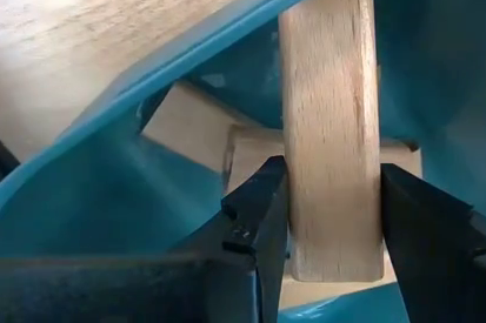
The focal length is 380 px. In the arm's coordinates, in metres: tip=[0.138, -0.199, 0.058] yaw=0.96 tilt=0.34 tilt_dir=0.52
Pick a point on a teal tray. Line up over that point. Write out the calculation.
Teal tray: pixel (485, 76)
Where the gripper would land: (335, 181)
Error right in the picture ≈ 0.053 m
Error up in the picture ≈ 0.022 m
Picture right, in the arm's axes = (cos(yaw), sin(yaw)) = (cos(0.96), sin(0.96)) = (0.574, 0.819)
Picture up, in the arm's axes = (-sin(yaw), cos(yaw)) = (-0.819, 0.574)
Move = error right × picture right + error up × picture up = 0.053 × (0.574, 0.819) + 0.022 × (-0.819, 0.574) = (0.012, 0.056) m
Goal = tip + move = (0.138, -0.199) + (0.012, 0.056) = (0.150, -0.143) m
Distance to move = √(0.012² + 0.056²) = 0.057 m
Lined up before moving (within 0.02 m)? 0.057 ≥ 0.02, so no
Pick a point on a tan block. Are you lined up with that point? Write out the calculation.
Tan block: pixel (330, 123)
Where the gripper would land: (335, 181)
Error right in the picture ≈ -0.004 m
Error up in the picture ≈ 0.022 m
Picture right, in the arm's axes = (cos(yaw), sin(yaw)) = (cos(0.96), sin(0.96)) = (0.574, 0.819)
Picture up, in the arm's axes = (-sin(yaw), cos(yaw)) = (-0.819, 0.574)
Move = error right × picture right + error up × picture up = -0.004 × (0.574, 0.819) + 0.022 × (-0.819, 0.574) = (-0.020, 0.009) m
Goal = tip + move = (0.138, -0.199) + (-0.020, 0.009) = (0.118, -0.190) m
Distance to move = √((-0.020)² + 0.009²) = 0.022 m
Lined up (within 0.02 m)? 0.022 ≥ 0.02, so no
